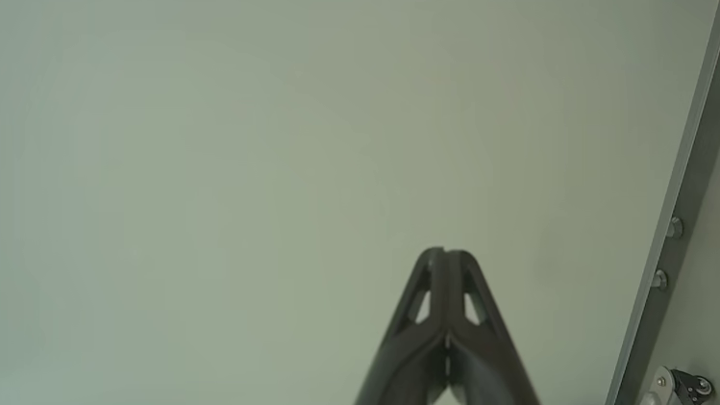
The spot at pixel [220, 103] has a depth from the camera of 62.4 cm.
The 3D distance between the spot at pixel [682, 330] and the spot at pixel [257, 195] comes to 71.8 cm.
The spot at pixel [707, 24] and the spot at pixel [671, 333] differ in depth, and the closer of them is the spot at pixel [707, 24].
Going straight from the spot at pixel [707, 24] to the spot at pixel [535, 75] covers 22.4 cm.
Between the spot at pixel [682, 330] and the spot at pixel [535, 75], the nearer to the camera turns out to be the spot at pixel [535, 75].
